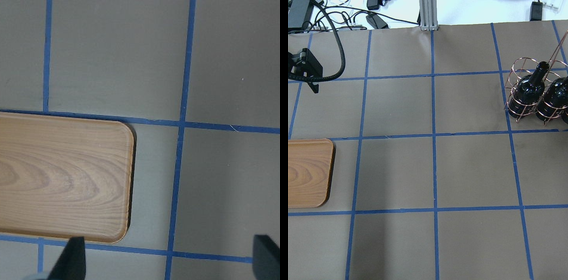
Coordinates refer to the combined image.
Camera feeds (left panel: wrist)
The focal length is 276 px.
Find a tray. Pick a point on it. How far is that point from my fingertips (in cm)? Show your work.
Where the fingertips would meet: at (166, 243), depth ≈ 16.0 cm
Tray: at (46, 175), depth ≈ 50.4 cm
Forward = object depth - fingertip depth = 50.4 - 16.0 = 34.4 cm
Right of the fingertips ≈ -19.4 cm
Down from the fingertips ≈ 0.1 cm
Straight-line distance = √(forward² + right² + down²) = √(34.4² + (-19.4)² + 0.1²) = 39.5 cm
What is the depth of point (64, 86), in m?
0.486
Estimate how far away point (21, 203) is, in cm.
51.1
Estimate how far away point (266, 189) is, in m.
0.492
